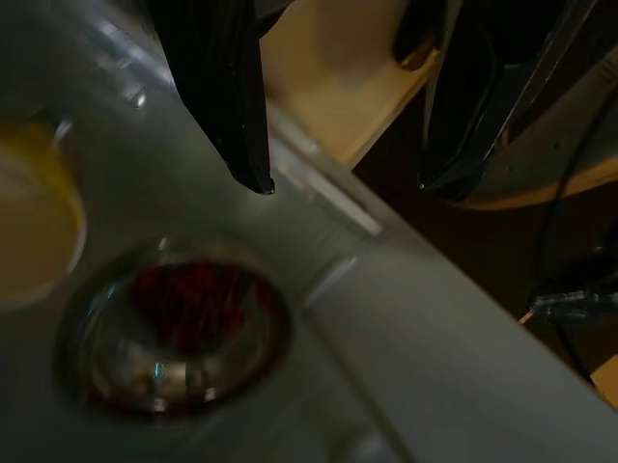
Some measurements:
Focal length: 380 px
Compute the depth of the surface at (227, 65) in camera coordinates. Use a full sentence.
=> The surface at (227, 65) appears at a camera distance of 3 inches.
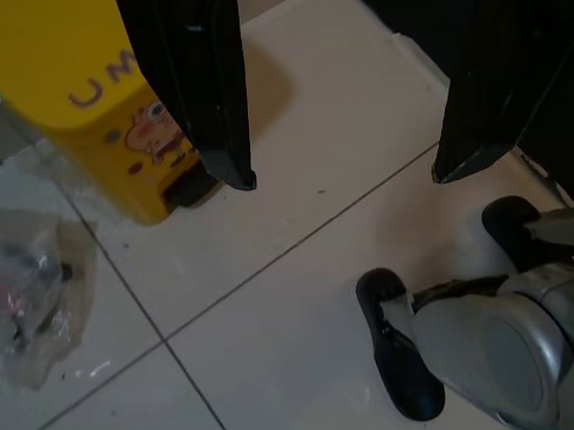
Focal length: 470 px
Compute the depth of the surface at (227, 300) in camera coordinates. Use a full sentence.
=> The surface at (227, 300) appears at a camera distance of 23 inches.
